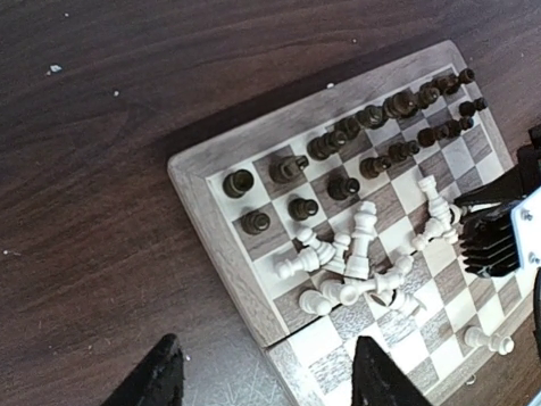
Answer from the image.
fingertips to the cream-white turned pawn at (314, 304), forward component along the gripper's axis only? Report lengths in cm. Digits only.
12.1
Determine the axial distance between the fingertips and the board at (308, 349). Report lengths in cm. Digits only.
10.4
Please report the distance between the fingertips and the white pawn at (475, 338). Report lengths in cm. Digits only.
26.9
does the gripper need to shift left to line up with the cream-white turned pawn at (314, 304)
Yes or no?
No
